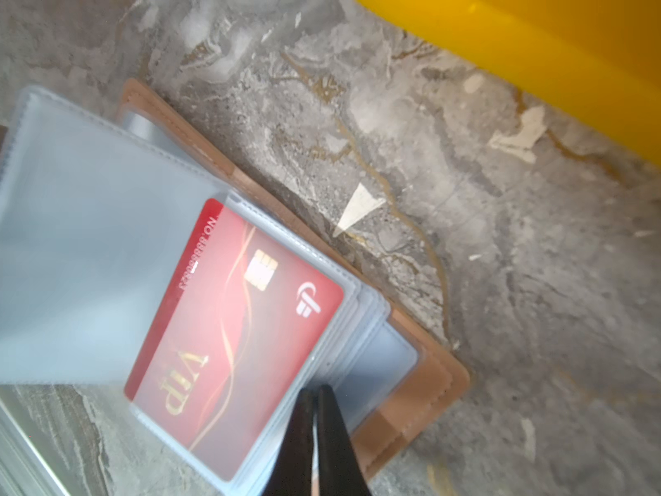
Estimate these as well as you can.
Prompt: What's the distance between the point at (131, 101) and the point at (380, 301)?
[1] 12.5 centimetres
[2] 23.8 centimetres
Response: 1

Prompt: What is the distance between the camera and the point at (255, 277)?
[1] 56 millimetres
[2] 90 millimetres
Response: 2

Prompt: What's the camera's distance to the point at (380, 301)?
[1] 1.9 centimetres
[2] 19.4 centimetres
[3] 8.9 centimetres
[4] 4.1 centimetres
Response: 3

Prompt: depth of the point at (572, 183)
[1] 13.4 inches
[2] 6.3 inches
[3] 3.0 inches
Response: 3

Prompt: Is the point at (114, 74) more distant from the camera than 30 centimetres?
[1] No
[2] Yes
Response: 1

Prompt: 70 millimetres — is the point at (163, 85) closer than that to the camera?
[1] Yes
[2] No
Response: 2

